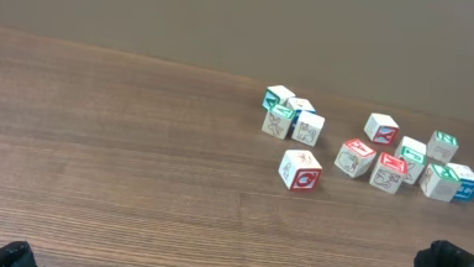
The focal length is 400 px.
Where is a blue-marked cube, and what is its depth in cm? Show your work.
Location: (469, 187)
Edges: (462, 164), (470, 199)
Size in pixels = √((470 − 462)² + (199 − 164)²) = 36 px
Physical size ≈ 4.2 cm
Distance from the camera = focal length × physical size ÷ size in pixels = 400 × 4.2 ÷ 36 = 46.7 cm
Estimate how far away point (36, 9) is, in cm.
57.5
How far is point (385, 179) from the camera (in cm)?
45.1
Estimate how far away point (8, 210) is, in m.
0.308
